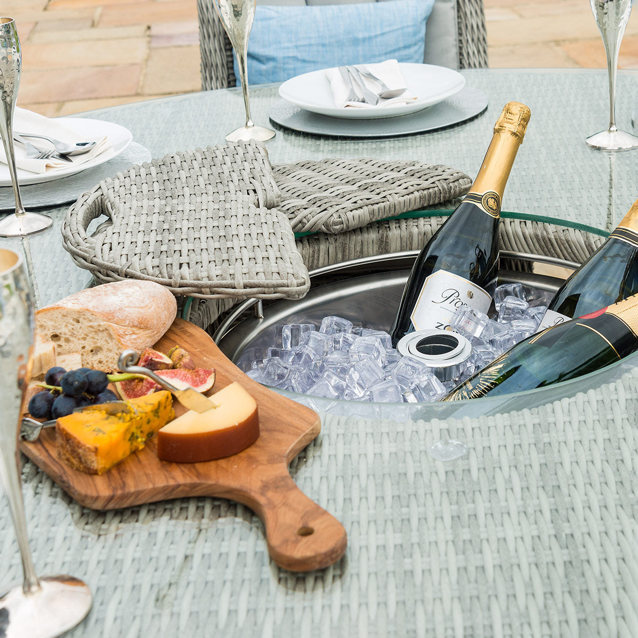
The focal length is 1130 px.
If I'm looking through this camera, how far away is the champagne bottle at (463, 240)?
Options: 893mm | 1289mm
1289mm
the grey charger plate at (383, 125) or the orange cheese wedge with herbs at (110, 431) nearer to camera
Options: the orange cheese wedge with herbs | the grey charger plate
the orange cheese wedge with herbs
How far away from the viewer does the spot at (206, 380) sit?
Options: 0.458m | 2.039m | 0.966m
0.966m
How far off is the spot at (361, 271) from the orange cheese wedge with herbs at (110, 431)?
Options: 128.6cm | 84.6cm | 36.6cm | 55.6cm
55.6cm
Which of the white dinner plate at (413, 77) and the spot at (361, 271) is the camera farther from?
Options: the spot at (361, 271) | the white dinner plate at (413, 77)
the white dinner plate at (413, 77)
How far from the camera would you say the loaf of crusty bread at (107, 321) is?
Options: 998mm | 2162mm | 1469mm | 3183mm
998mm
